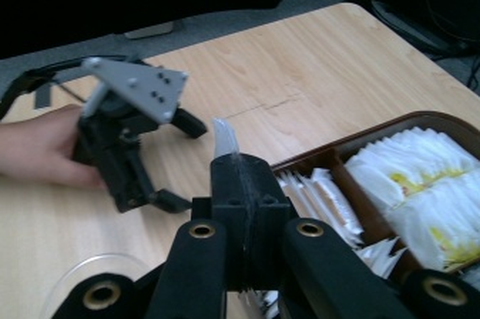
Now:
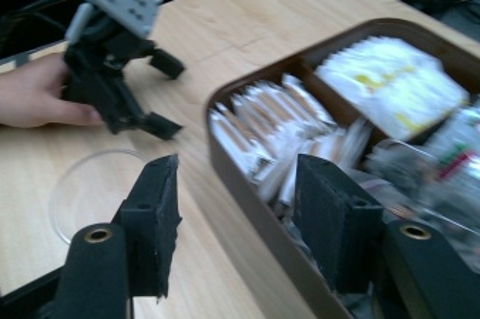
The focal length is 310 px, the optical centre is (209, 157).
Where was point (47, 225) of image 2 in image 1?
[41, 296]
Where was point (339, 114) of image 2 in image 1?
[370, 224]
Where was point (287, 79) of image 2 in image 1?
[316, 173]
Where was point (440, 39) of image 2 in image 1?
out of view
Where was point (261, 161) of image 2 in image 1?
hidden
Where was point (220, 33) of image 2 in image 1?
[249, 88]
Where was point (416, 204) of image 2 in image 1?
out of view
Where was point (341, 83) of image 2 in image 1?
[373, 180]
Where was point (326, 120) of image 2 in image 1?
[355, 231]
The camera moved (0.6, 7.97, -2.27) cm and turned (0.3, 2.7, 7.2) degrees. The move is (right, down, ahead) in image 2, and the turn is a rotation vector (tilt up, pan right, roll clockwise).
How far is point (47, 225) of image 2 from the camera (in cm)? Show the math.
In image 1: (41, 296)
Lens distortion: small
With the camera's turn undone = (41, 296) rotated by (-0.3, -2.7, -7.2) degrees = (41, 323)
Shift in y = 323 - 225 = 98 px
Pixels from centre = 323 - 157 = 166 px
Depth = (focal length * move down - pixels from centre * move ahead) / shift = (310 * 7.97 - 166 * (-2.27)) / 98 = (2470.7 - (-376.82)) / 98 = 2847.52 / 98 = 29.1 cm
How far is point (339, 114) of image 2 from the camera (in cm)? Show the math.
In image 1: (370, 224)
Lens distortion: small
With the camera's turn undone = (370, 224) rotated by (-0.3, -2.7, -7.2) degrees = (359, 205)
Shift in y = 205 - 114 = 91 px
Pixels from centre = 205 - 157 = 48 px
Depth = (focal length * move down - pixels from centre * move ahead) / shift = (310 * 7.97 - 48 * (-2.27)) / 91 = (2470.7 - (-108.96)) / 91 = 2579.66 / 91 = 28.3 cm
